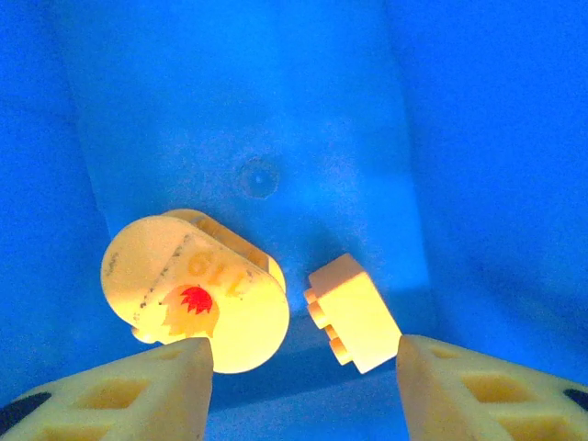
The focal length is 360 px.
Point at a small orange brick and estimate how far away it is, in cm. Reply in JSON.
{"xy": [355, 313], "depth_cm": 12.4}
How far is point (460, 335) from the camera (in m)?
0.135
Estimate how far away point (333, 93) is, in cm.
14.3
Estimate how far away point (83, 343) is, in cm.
11.6
